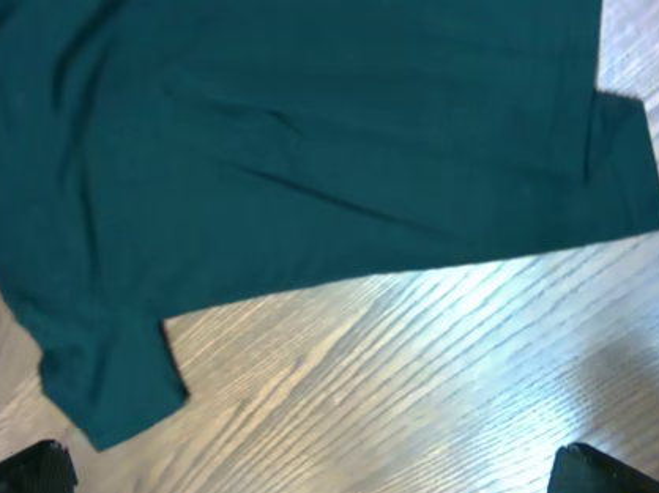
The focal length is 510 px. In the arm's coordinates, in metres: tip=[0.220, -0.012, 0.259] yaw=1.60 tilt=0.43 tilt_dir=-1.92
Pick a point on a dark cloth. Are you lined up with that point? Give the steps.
Dark cloth: pixel (215, 151)
Where the gripper would land: (475, 233)
Error right in the picture ~ -0.201 m
Error up in the picture ~ 0.049 m
Picture right, in the arm's axes = (cos(yaw), sin(yaw)) = (cos(1.60), sin(1.60)) = (-0.029, 1.000)
Picture up, in the arm's axes = (-sin(yaw), cos(yaw)) = (-1.000, -0.029)
Move = error right * picture right + error up * picture up = -0.201 * (-0.029, 1.000) + 0.049 * (-1.000, -0.029) = (-0.043, -0.202) m
Goal = tip + move = (0.220, -0.012) + (-0.043, -0.202) = (0.177, -0.214) m
Distance to move = sqrt((-0.043)**2 + (-0.202)**2) = 0.207 m
Lined up (within 0.02 m)? 0.207 >= 0.02, so no
